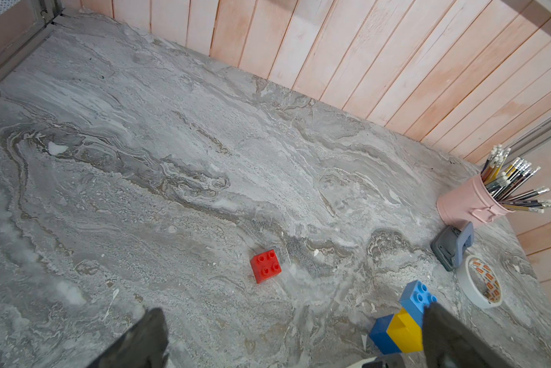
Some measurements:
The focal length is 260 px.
[request] Should the jaws be shifted right to match up with the yellow block?
[reply] Yes.
[request] In the camera on the hand, the yellow block is how much up or down from the gripper center line in cm?
[reply] Down 22.9 centimetres.
